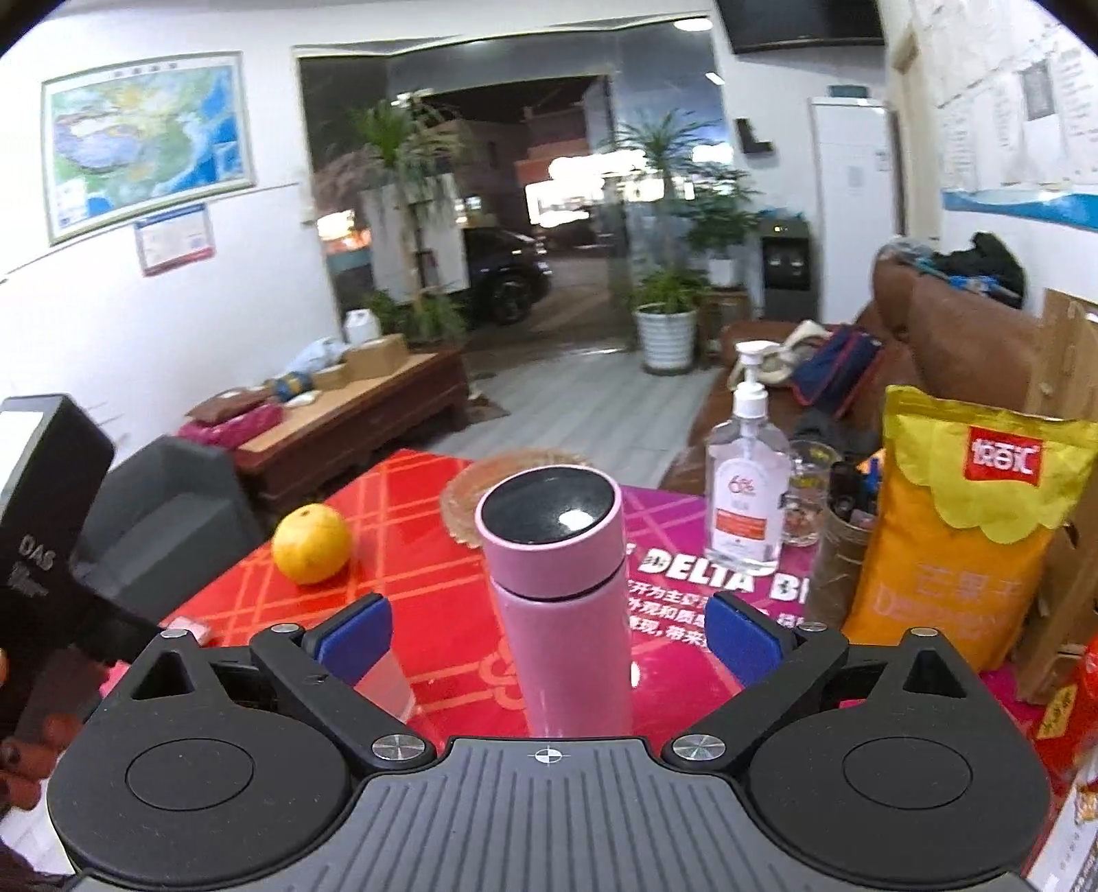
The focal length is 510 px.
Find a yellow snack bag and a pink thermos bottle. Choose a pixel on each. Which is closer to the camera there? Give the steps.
Yellow snack bag: pixel (978, 490), depth ≈ 24.1 cm
Pink thermos bottle: pixel (550, 527), depth ≈ 21.3 cm
Compare the depths: 21.3 < 24.1
Answer: pink thermos bottle
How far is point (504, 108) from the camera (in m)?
2.894
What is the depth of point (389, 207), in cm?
254.4
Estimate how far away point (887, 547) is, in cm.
29.9
